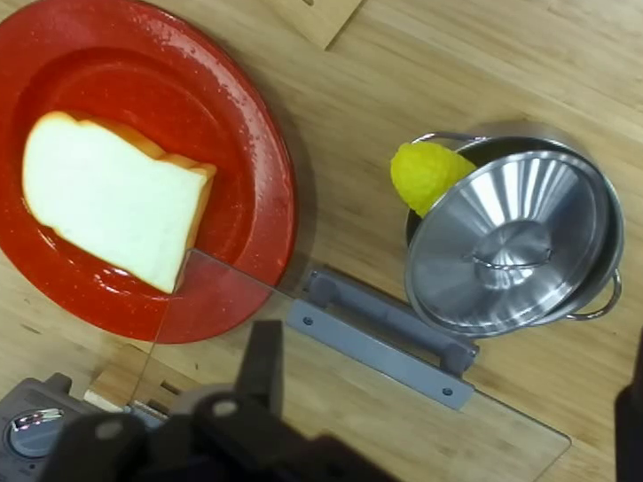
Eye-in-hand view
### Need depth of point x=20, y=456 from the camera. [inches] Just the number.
17.0

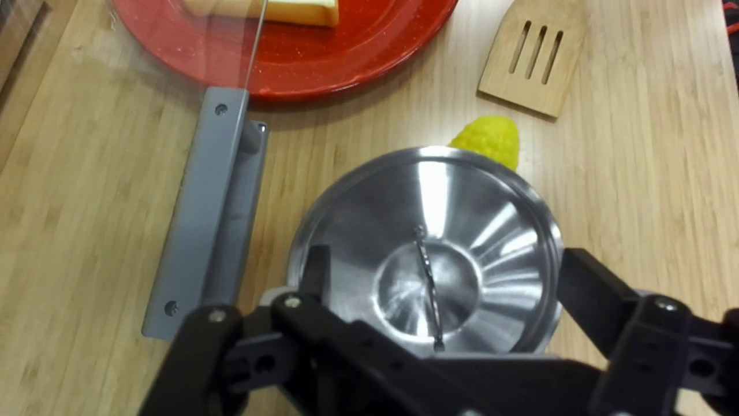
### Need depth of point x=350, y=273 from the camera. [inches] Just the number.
7.0

